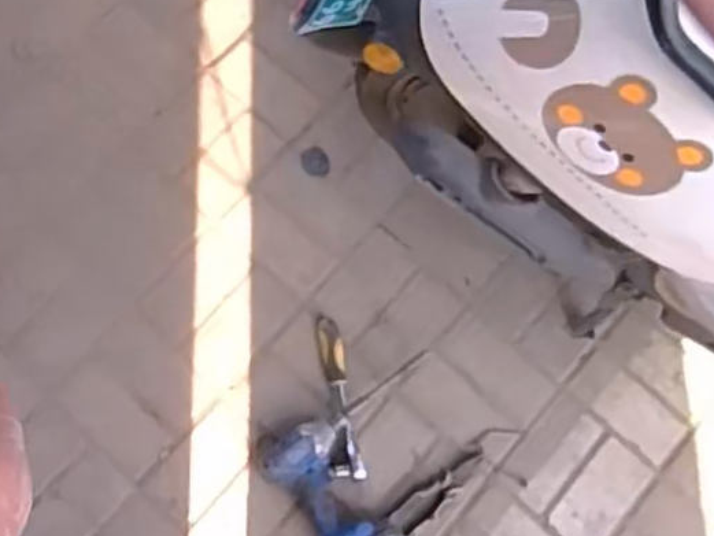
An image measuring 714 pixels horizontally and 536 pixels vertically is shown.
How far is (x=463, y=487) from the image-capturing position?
143.0 cm

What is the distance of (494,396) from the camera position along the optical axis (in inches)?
58.01

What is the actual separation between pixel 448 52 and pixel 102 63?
674 mm

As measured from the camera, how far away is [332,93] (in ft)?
4.928

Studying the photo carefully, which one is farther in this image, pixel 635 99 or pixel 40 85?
pixel 40 85

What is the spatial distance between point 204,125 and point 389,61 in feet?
1.483

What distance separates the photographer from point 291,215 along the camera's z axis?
1.448m

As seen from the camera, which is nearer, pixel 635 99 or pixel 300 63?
pixel 635 99

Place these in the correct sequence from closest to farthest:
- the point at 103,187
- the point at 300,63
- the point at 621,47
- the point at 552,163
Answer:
the point at 621,47
the point at 552,163
the point at 103,187
the point at 300,63

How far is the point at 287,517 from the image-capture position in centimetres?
132.4

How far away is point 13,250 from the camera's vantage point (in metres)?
1.303

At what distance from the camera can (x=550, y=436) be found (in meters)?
1.492

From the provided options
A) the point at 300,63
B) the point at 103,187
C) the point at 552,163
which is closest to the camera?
the point at 552,163

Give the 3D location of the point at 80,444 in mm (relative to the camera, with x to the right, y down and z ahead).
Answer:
(-417, 268, 1271)

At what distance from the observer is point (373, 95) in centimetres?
132.6

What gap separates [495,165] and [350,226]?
32.8 cm

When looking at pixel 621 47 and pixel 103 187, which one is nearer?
pixel 621 47

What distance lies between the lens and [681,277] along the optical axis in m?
1.172

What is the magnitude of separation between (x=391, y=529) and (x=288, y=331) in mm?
327

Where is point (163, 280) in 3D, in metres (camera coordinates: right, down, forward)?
(-0.307, 0.020, 1.354)

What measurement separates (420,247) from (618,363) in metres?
0.371

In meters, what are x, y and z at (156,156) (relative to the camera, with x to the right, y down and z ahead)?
(-0.330, -0.184, 1.400)

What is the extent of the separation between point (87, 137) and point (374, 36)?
55.4 centimetres
